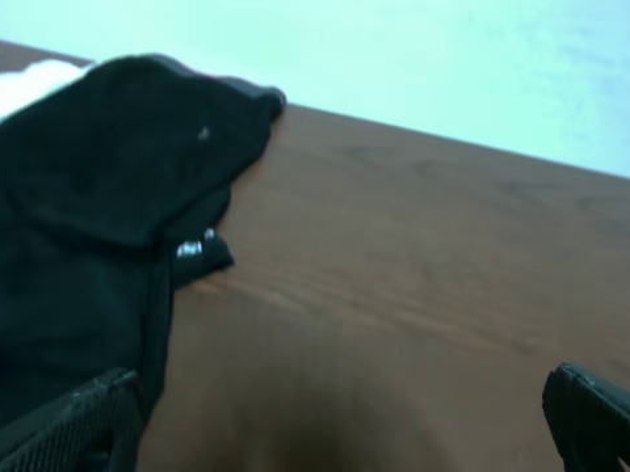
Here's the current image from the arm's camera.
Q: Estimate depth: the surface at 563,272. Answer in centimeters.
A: 39.2 centimetres
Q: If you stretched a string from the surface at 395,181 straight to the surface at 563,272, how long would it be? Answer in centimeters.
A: 19.4 centimetres
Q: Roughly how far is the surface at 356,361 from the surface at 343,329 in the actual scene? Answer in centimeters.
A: 2.7 centimetres
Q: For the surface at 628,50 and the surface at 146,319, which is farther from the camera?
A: The surface at 628,50
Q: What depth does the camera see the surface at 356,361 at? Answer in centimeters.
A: 29.1 centimetres
